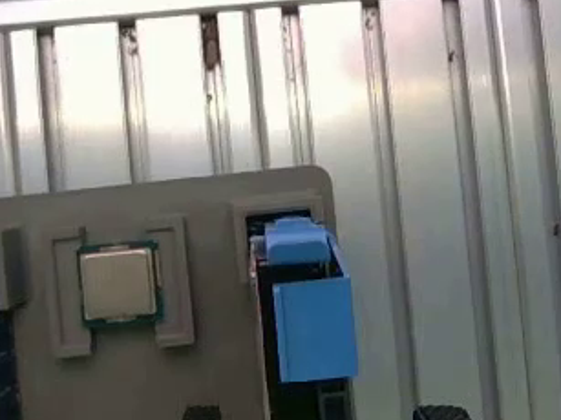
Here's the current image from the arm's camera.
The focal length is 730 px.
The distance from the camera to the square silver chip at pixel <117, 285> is 0.330 metres.
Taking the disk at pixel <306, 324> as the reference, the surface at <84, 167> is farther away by 0.155 metres.
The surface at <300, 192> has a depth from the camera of 0.341 metres.
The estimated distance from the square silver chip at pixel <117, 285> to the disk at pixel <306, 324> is 0.158 metres.
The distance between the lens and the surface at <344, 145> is 0.354 metres.
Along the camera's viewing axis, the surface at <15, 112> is 0.348 metres out.
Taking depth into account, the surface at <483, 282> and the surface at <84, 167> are 0.202 metres apart.
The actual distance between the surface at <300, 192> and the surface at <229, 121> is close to 0.050 metres.
